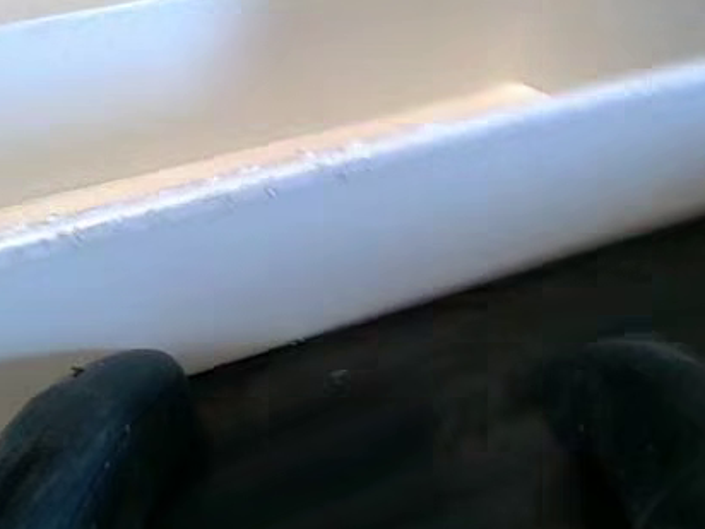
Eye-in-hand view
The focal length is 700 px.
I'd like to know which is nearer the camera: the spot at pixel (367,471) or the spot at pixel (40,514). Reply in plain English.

the spot at pixel (40,514)

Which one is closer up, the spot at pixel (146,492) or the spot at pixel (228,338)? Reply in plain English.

Pretty sure it's the spot at pixel (146,492).

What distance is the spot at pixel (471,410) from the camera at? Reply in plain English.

Somewhere near 10.4 cm.

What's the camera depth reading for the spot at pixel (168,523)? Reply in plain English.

The depth is 8.7 cm.

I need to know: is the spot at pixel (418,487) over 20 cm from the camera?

No

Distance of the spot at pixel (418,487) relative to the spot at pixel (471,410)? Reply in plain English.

1.5 cm or so.

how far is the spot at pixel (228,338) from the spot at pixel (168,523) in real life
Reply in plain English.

About 2.8 cm apart.

